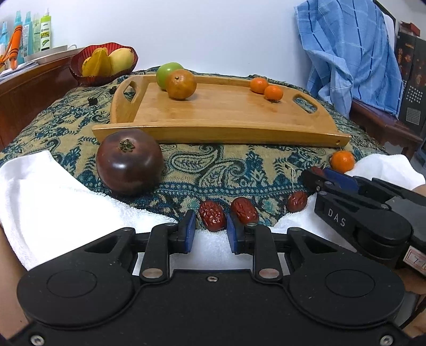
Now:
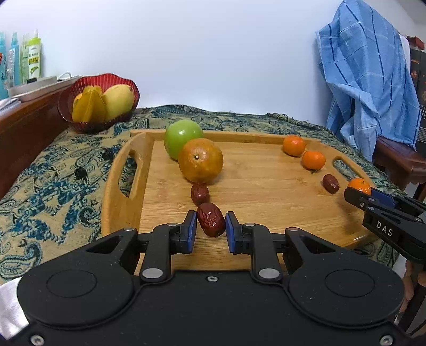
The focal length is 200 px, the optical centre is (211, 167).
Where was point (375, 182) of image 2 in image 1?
[338, 122]
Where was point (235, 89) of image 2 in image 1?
[220, 55]
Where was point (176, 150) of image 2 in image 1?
[164, 81]
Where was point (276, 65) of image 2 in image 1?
[257, 35]
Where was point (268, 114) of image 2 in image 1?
[249, 75]
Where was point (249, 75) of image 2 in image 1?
[232, 44]
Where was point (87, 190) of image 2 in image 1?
[98, 108]
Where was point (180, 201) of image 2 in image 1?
[165, 107]
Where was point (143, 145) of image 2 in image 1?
[141, 82]
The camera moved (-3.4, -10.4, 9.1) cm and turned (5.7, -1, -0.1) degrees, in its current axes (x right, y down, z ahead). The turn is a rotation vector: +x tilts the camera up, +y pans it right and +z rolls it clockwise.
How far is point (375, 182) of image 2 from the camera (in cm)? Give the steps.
Match in image 1: (338, 122)
Lens distortion: too large to triangulate
Depth by eye ~ 32.3 cm
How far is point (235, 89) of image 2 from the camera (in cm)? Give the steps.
Match in image 1: (220, 55)
Lens distortion: too large to triangulate
Depth by eye ~ 67.5 cm
